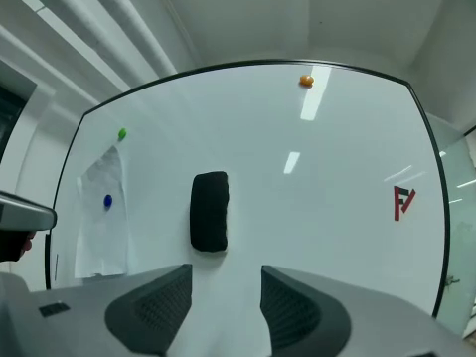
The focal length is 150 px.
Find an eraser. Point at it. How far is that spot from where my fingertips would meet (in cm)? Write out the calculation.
Where the fingertips would meet: pixel (214, 260), depth ≈ 10.7 cm
Eraser: pixel (209, 212), depth ≈ 20.2 cm
Ahead = object depth - fingertip depth = 20.2 - 10.7 = 9.5 cm
Right of the fingertips ≈ -1.4 cm
Down from the fingertips ≈ -2.3 cm
Straight-line distance = √(ahead² + right² + down²) = √(9.5² + (-1.4)² + (-2.3)²) = 9.9 cm
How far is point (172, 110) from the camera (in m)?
0.324
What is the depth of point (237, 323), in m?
0.186
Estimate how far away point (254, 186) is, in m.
0.232
